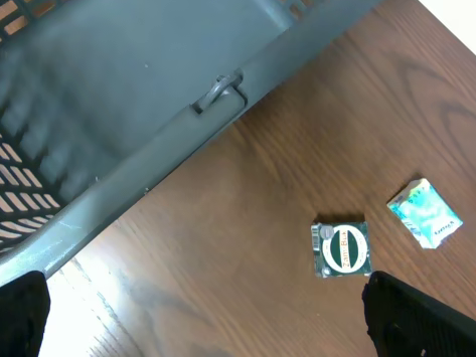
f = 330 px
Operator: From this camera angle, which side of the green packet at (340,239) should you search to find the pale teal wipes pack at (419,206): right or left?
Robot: Right.
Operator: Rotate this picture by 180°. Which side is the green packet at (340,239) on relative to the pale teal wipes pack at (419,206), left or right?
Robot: Right.
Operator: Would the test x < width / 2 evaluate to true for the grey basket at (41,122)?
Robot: Yes.
